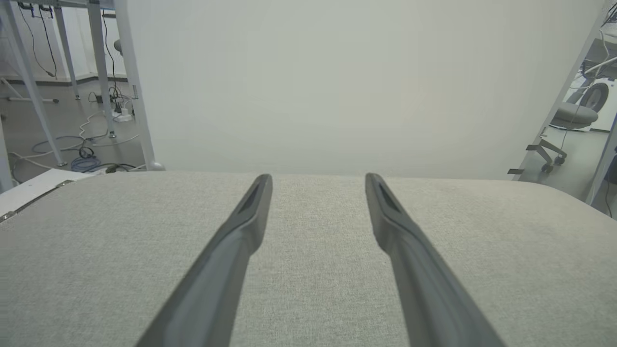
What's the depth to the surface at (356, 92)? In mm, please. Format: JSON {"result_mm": 620}
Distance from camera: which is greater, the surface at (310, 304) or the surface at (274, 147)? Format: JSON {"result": "surface at (274, 147)"}
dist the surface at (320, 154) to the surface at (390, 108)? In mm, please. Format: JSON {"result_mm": 233}
